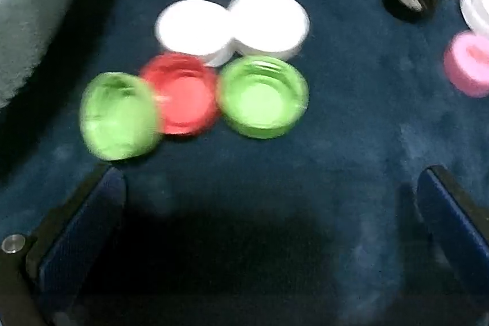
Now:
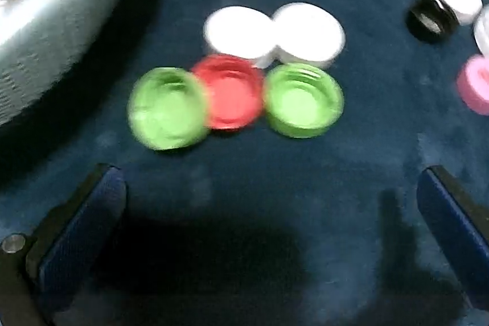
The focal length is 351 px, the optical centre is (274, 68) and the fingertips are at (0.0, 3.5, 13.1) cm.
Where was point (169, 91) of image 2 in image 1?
[121, 97]
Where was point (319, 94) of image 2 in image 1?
[282, 88]
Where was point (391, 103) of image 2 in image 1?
[367, 91]
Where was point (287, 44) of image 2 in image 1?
[244, 35]
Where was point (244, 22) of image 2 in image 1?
[197, 15]
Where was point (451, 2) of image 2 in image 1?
out of view
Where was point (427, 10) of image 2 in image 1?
out of view
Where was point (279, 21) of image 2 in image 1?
[235, 11]
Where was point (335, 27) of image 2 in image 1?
[298, 13]
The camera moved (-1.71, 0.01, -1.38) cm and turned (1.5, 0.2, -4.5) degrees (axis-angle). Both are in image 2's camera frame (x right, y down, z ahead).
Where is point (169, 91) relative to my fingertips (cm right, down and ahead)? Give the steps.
Match in image 1: (121, 97)
Lens distortion: too large to triangulate
Depth by eye ≈ 13.5 cm
Right of the camera ≈ -4.2 cm
Down from the camera ≈ 0.9 cm
From the fingertips = (right, down, depth) - fingertips = (-4.2, 0.9, 13.5) - (0.0, 3.5, 13.1) = (-4.2, -2.6, 0.4) cm
Between the fingers? no
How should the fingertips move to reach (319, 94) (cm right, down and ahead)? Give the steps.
Match in image 1: (282, 88)
Lens distortion: small
Without the rotation = (282, 88) rotated by (-1.5, -0.2, 4.5) degrees = (279, 98)
Disparity in x = 279 - 319 = -40 px
Pixels from centre = 279 - 274 = 5 px
Depth = (focal length · move right - pixels from centre · move ahead) / disparity = (351 · (-1.71) - 5 · (-1.38)) / (-40) = (-600.21 - (-6.9)) / (-40) = -593.31 / (-40) = 14.8 cm
Right of the camera = (x - centre x) · depth / focal length = (319 - 274) · 14.8 / 351 = 1.9 cm
Down from the camera = (y - centre y) · depth / focal length = (94 - 68) · 14.8 / 351 = 1.1 cm
From the fingertips = (right, down, depth) - fingertips = (1.9, 1.1, 14.8) - (0.0, 3.5, 13.1) = (1.9, -2.4, 1.7) cm
Between the fingers? no
